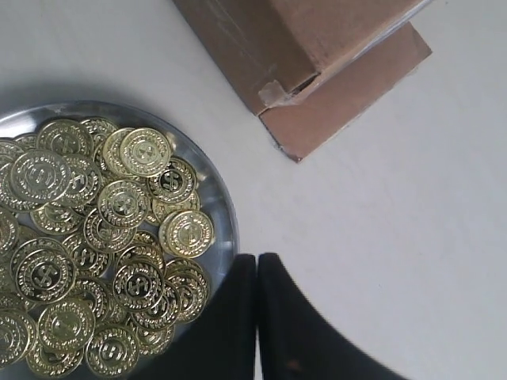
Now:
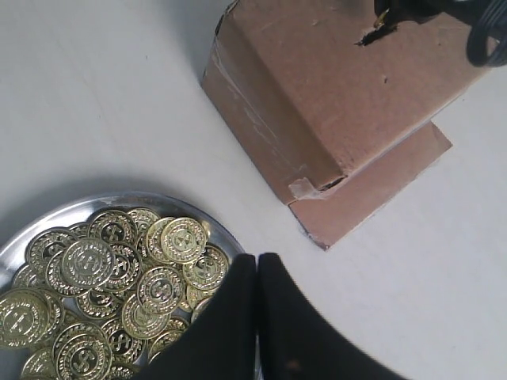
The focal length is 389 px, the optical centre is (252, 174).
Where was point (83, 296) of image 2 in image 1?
[39, 211]
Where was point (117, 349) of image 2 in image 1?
[81, 264]
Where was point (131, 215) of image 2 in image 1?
[85, 125]
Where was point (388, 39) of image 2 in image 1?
out of view
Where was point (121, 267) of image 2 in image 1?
[78, 181]
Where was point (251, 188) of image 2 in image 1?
[218, 97]
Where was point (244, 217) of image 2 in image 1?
[211, 128]
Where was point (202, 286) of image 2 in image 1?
[169, 199]
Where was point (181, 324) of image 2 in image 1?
[148, 237]
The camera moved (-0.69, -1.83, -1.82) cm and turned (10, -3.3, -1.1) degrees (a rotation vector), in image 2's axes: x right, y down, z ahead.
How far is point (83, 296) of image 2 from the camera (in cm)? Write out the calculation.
Match in image 1: (39, 211)
Lens distortion: small
Corrected for the turn = (39, 211) rotated by (-10, 3.3, 1.1) degrees = (60, 275)
Disparity in x = 60 − 83 = -23 px
Pixels from centre = 60 − 252 = -192 px
Depth = (focal length × move right − pixels from centre × move ahead) / disparity = (389 × (-0.69) − (-192) × (-1.82)) / (-23) = (-268.41 − 349.44) / (-23) = -617.85 / (-23) = 26.9 cm
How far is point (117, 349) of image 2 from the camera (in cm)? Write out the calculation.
Match in image 1: (81, 264)
Lens distortion: small
Corrected for the turn = (81, 264) rotated by (-10, 3.3, 1.1) degrees = (96, 333)
Disparity in x = 96 − 117 = -21 px
Pixels from centre = 96 − 252 = -156 px
Depth = (focal length × move right − pixels from centre × move ahead) / disparity = (389 × (-0.69) − (-156) × (-1.82)) / (-21) = (-268.41 − 283.92) / (-21) = -552.33 / (-21) = 26.3 cm
